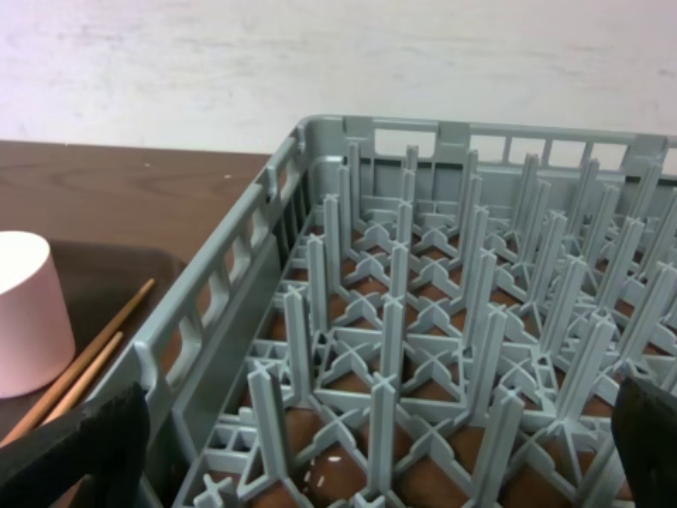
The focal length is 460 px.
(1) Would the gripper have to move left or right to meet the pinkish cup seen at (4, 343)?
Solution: That's left.
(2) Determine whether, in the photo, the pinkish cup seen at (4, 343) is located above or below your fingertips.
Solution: In the photo, the pinkish cup seen at (4, 343) is above the fingertips.
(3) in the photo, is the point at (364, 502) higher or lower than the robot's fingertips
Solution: The point at (364, 502) is lower in the photo.
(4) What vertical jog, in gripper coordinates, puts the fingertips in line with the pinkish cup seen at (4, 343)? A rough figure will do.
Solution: It's 3 in down.
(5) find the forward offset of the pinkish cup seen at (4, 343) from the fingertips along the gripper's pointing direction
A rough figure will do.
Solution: Around 5 in to go.
